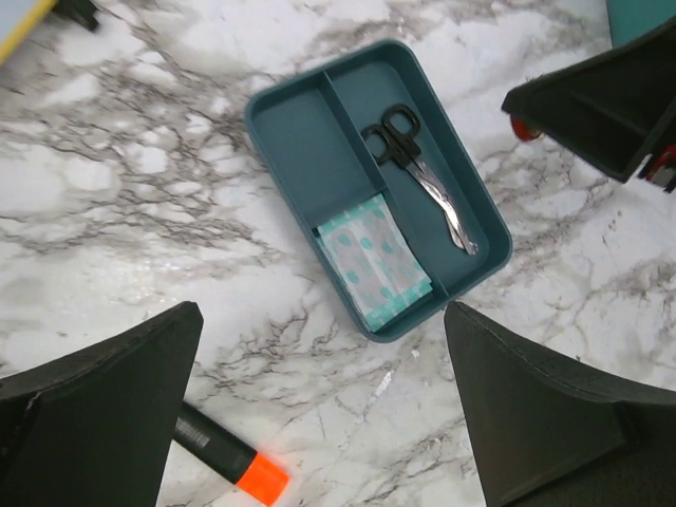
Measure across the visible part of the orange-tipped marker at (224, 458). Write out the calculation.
Physical size ≈ 2.7 cm
Edges: (216, 471), (239, 439)
Size in the image = √((239 − 216)² + (471 − 439)²) = 39 px
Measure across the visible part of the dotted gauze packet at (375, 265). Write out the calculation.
Physical size ≈ 9.6 cm
Edges: (344, 211), (402, 311)
Size in the image = √((402 − 344)² + (311 − 211)²) = 116 px
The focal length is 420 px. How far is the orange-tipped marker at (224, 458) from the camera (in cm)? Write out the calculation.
Distance from the camera = focal length × physical size ÷ size in the image = 420 × 2.7 ÷ 39 = 29.1 cm
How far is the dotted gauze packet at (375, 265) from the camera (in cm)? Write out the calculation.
Distance from the camera = focal length × physical size ÷ size in the image = 420 × 9.6 ÷ 116 = 34.8 cm
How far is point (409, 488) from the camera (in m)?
0.34
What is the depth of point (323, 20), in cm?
35.7
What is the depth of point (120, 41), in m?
0.31
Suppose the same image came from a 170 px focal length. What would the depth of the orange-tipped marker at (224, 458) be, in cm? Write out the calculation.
Distance from the camera = focal length × physical size ÷ size in the image = 170 × 2.7 ÷ 39 = 11.8 cm
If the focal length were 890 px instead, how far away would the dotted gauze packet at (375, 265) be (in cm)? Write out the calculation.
Distance from the camera = focal length × physical size ÷ size in the image = 890 × 9.6 ÷ 116 = 73.7 cm
